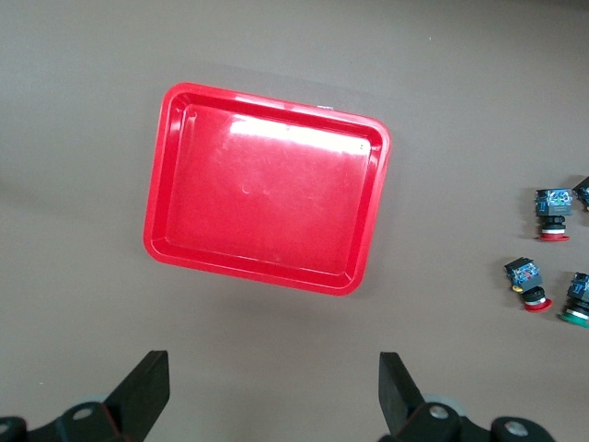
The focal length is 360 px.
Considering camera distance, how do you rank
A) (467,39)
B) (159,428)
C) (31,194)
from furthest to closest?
(159,428) → (31,194) → (467,39)

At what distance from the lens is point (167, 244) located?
546mm

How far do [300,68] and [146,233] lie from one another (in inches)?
12.94

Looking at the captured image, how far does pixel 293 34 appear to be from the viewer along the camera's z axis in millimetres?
512

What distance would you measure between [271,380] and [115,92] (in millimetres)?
511

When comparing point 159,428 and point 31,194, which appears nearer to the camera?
point 31,194

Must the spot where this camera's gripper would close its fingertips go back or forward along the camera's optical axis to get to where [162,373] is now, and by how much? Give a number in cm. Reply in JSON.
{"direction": "back", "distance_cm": 1.9}

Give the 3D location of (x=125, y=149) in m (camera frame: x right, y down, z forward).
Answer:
(-0.260, -0.114, 0.537)

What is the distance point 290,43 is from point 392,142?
8.14 inches

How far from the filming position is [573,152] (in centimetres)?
53.1

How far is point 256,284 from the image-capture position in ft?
1.85

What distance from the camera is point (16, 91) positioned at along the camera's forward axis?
0.53 m

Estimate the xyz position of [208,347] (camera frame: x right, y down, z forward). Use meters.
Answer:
(-0.145, 0.200, 0.579)

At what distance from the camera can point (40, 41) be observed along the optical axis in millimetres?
518

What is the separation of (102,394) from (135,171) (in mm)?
377

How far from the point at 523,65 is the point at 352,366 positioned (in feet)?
1.72

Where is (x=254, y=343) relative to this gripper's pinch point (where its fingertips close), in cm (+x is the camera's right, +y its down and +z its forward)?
(-5.9, 12.9, 41.3)

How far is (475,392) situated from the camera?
0.58 metres

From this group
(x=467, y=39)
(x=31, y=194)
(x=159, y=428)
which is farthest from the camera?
(x=159, y=428)

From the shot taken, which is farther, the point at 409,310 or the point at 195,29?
the point at 409,310

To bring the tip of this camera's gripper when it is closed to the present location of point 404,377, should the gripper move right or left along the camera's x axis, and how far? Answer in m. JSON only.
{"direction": "right", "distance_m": 0.049}

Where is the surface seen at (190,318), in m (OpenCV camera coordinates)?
(-0.173, 0.150, 0.572)

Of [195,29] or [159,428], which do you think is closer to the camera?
[195,29]

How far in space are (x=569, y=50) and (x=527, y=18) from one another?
0.249 feet

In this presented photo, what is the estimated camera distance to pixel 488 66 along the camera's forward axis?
1.689 feet

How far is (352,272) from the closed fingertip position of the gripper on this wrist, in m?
0.38

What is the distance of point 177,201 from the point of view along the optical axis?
544mm
